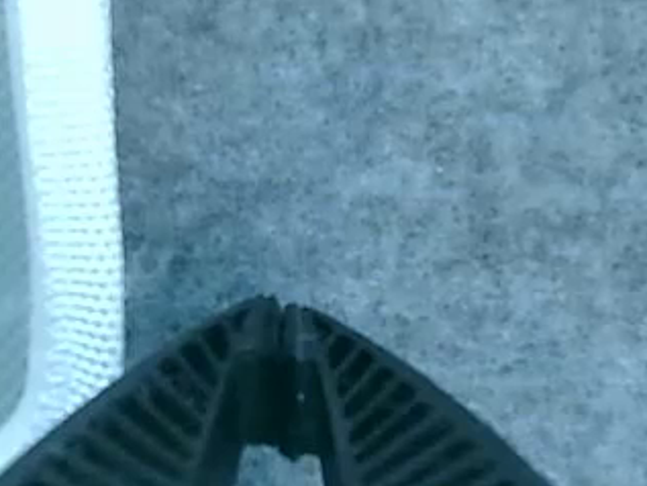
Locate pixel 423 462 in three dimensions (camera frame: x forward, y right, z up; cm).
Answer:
(9.7, 1.0, -2.2)

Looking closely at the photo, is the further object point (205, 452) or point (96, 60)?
point (96, 60)

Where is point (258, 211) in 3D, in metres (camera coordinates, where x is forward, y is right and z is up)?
(0.141, -0.010, 0.005)

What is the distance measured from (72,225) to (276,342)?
0.034 meters

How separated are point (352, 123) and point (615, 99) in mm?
41

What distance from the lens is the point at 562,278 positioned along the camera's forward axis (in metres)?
0.137

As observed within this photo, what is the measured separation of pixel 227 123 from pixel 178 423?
0.054 m

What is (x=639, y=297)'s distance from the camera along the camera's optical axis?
136 millimetres

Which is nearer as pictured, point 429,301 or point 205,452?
point 205,452

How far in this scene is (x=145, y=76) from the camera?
0.144 m

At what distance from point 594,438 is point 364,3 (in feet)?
0.241

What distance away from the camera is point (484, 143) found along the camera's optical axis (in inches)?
5.48

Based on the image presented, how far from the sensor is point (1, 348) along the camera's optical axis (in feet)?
0.440

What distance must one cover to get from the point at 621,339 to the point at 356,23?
0.062m

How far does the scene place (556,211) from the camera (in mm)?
138

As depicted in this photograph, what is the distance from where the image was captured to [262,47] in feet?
0.469

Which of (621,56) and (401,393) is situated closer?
(401,393)

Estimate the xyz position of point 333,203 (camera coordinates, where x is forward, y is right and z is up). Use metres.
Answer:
(0.140, 0.002, 0.006)

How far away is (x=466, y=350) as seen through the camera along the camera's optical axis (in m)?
0.137

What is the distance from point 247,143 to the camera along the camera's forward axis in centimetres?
14.2
